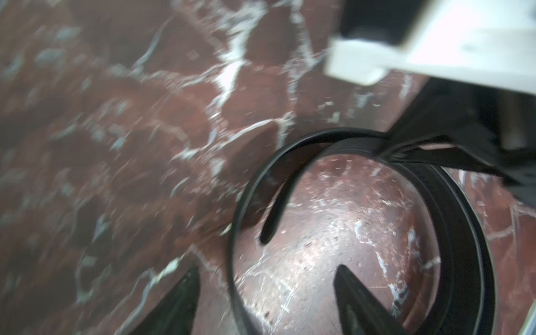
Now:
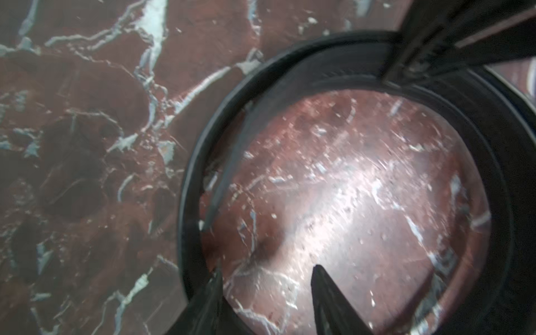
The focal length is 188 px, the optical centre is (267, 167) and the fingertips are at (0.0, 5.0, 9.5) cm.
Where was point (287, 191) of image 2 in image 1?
[295, 214]
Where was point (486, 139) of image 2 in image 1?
[439, 207]
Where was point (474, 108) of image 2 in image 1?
[432, 185]
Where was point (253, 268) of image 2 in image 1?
[260, 271]
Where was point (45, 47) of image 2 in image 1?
[151, 75]
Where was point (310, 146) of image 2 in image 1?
[316, 185]
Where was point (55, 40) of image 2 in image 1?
[160, 72]
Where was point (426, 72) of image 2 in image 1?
[404, 159]
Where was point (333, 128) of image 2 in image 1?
[333, 176]
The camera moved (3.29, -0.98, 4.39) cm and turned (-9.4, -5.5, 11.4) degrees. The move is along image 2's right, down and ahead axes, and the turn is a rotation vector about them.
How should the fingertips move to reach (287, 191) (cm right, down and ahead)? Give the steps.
Same point in image 1: (295, 214)
Lens distortion: small
With the camera's turn undone = (295, 214) rotated by (9.4, 5.5, -11.4) degrees = (319, 175)
Parallax in x = 319 - 287 = 32 px
Pixels from centre = 319 - 267 = 52 px
Depth = (focal length * move right - pixels from centre * move ahead) / parallax = (188 * 3.29 - 52 * 4.39) / 32 = (618.52 - 228.28) / 32 = 390.24 / 32 = 12.2 cm
Right of the camera ≈ 1.3 cm
Down from the camera ≈ 1.4 cm
From the fingertips = (right, down, depth) - fingertips = (1.3, 1.4, 12.2) - (0.0, 5.0, 9.5) = (1.3, -3.6, 2.7) cm
Between the fingers? no
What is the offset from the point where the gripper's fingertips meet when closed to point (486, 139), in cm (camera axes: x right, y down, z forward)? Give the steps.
Same point in image 1: (439, 207)
Lens distortion: small, but non-square pixels can throw off triangulation
Depth ≈ 13.1 cm
Right of the camera ≈ 15.3 cm
Down from the camera ≈ -1.8 cm
From the fingertips = (right, down, depth) - fingertips = (15.3, -1.8, 13.1) - (0.0, 5.0, 9.5) = (15.3, -6.8, 3.6) cm
Between the fingers? no
